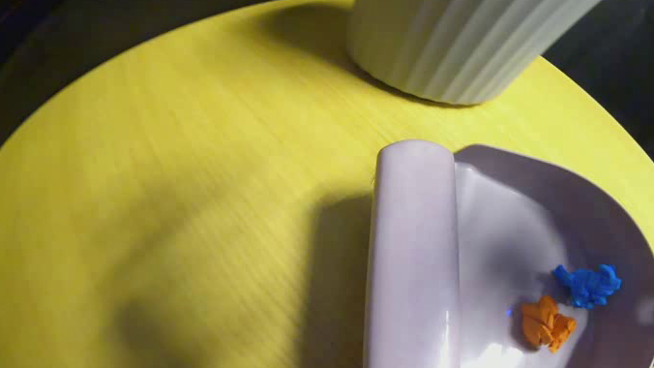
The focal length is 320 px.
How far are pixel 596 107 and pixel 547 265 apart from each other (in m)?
0.347

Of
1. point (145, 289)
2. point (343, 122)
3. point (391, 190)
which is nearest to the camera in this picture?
point (391, 190)

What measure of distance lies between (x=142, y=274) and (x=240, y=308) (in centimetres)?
7.4

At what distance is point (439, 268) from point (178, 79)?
0.969 ft

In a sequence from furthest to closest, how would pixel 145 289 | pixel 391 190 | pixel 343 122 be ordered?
1. pixel 343 122
2. pixel 145 289
3. pixel 391 190

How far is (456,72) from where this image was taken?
0.683 feet

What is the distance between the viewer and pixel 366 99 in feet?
0.838

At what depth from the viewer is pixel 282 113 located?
0.241m

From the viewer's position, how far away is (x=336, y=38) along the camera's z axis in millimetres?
310

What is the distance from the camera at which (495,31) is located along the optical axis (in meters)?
0.160

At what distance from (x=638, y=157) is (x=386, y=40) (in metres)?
0.397

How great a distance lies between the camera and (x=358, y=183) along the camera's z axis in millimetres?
210

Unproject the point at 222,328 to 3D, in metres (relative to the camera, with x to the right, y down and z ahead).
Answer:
(-0.066, 0.088, 0.155)

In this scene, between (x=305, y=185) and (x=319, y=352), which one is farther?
(x=305, y=185)

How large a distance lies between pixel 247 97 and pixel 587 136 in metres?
0.371

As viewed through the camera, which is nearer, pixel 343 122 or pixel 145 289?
pixel 145 289

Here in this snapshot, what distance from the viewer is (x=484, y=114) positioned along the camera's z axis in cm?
26.2

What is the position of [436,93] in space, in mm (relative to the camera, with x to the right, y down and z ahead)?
(84, -89, 237)

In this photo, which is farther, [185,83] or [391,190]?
[185,83]

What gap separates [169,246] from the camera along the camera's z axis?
17.9 cm

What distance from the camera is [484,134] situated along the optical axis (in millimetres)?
247

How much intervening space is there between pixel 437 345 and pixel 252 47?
0.331 m

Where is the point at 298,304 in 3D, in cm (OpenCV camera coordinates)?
(-1.9, 7.6, 16.5)
